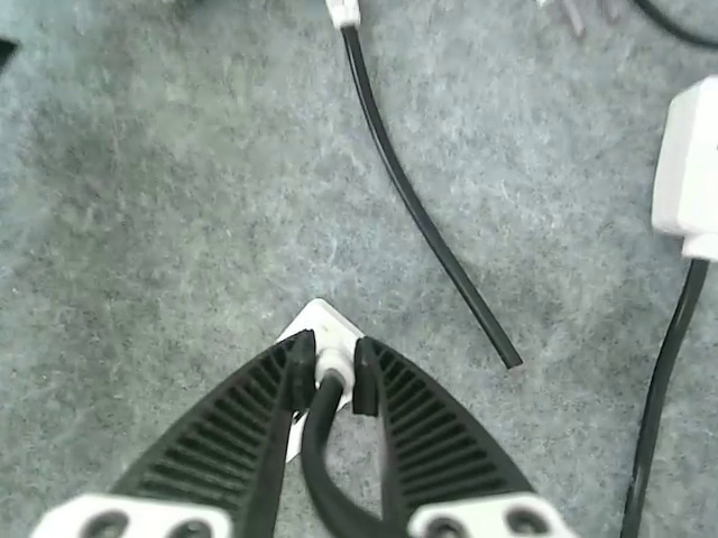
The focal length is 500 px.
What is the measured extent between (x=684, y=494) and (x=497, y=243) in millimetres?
113

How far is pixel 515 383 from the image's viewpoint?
180mm

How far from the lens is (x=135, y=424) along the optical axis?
0.181 m

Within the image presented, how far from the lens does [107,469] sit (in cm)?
18.1

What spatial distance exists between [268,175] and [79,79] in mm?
75

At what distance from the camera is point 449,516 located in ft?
0.248

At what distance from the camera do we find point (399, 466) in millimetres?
88

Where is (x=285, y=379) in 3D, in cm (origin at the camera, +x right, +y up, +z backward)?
(-1.8, -2.4, -11.0)

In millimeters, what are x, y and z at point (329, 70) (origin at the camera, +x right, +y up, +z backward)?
(-15, 70, -178)

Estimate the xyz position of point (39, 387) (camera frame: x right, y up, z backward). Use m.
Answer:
(-0.118, -0.042, -0.180)

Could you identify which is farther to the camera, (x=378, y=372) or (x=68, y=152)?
(x=68, y=152)

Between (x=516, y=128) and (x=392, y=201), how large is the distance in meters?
0.051

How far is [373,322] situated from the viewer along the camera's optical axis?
0.180 meters

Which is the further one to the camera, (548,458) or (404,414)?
(548,458)

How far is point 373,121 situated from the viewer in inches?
6.87

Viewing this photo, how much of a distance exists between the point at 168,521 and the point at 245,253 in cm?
11.6

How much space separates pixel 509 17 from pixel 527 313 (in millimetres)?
105

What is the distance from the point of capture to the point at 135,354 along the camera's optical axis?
0.180 metres

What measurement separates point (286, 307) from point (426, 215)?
0.195 ft

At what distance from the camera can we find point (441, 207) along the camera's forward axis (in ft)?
0.588
